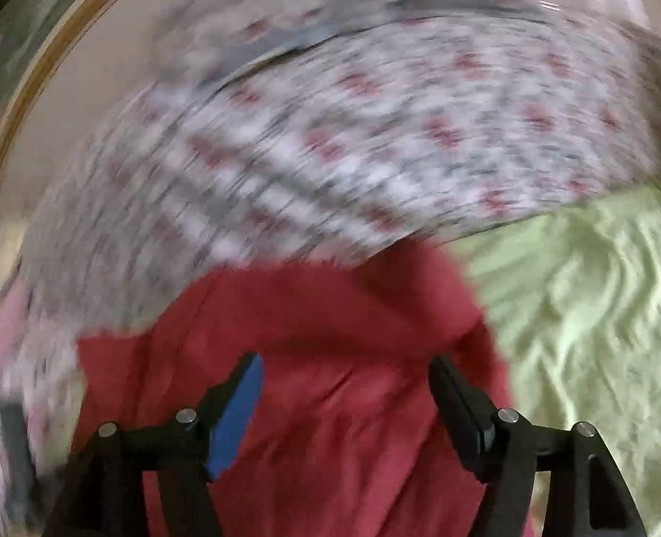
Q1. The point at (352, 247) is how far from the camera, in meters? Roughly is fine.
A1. Roughly 0.37 meters.

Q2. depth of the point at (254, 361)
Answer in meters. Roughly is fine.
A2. Roughly 0.11 meters.

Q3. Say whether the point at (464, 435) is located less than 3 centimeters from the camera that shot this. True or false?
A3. False.

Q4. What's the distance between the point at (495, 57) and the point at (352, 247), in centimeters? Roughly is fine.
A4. Roughly 33 centimeters.

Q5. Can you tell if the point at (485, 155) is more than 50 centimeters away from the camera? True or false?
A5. False.

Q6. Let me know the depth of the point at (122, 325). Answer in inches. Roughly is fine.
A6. Roughly 19 inches.

